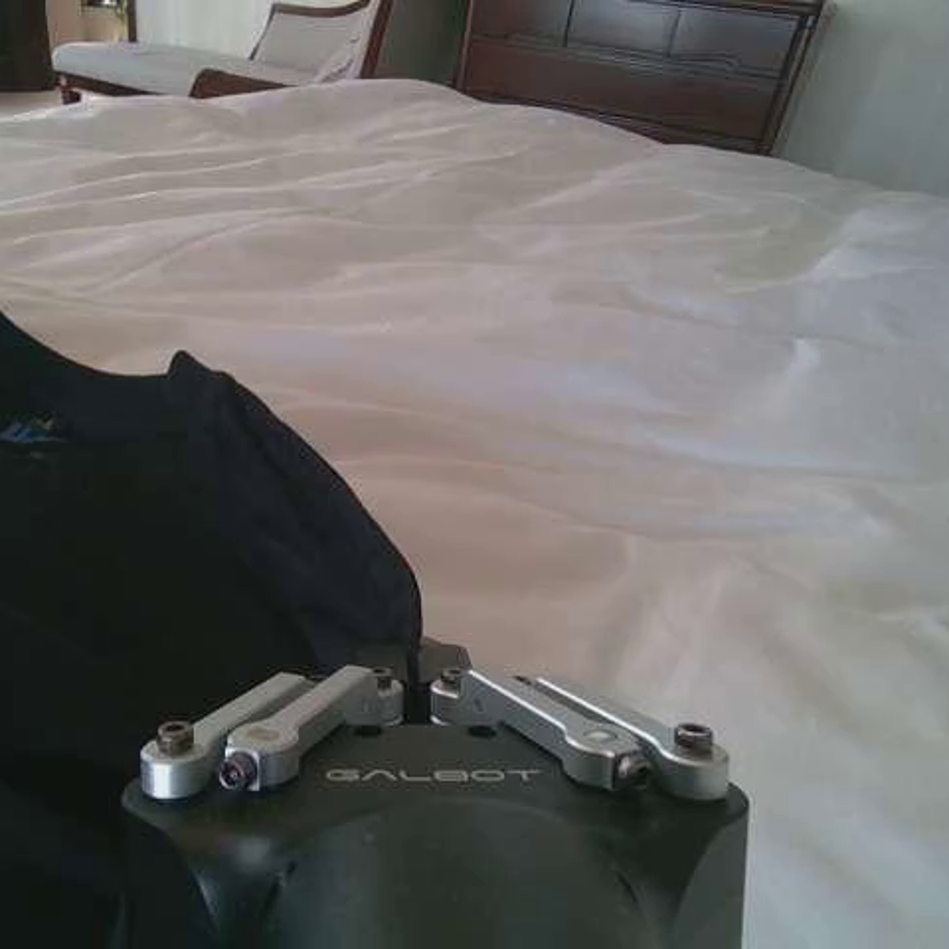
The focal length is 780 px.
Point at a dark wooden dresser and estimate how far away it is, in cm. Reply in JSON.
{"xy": [675, 70], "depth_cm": 247.0}
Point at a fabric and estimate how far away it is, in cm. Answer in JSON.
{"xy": [661, 400], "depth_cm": 43.9}
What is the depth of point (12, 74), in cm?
442.1
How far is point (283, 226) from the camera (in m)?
0.60
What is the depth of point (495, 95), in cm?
279.9
